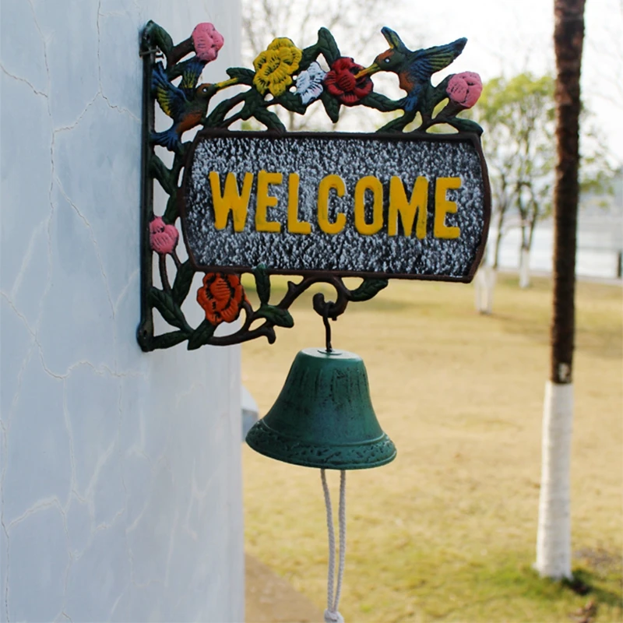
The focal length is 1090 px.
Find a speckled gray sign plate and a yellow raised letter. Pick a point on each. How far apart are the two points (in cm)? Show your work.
Speckled gray sign plate: pixel (349, 168), depth: about 62.7 cm
Yellow raised letter: pixel (266, 202), depth: about 62.8 cm
Gap across the image: about 5.1 cm
Depth gap = 62.8 - 62.7 = 0.1 cm
Total distance = sqrt(gap across the image^2 + depth gap^2) = sqrt(5.1^2 + 0.1^2) = 5.1 cm
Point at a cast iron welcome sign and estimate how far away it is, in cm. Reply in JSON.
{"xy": [303, 181], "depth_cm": 62.8}
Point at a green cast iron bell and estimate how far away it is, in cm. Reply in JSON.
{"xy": [324, 417], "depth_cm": 67.7}
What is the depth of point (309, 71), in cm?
62.2
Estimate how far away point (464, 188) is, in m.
0.62
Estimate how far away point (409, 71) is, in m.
0.62
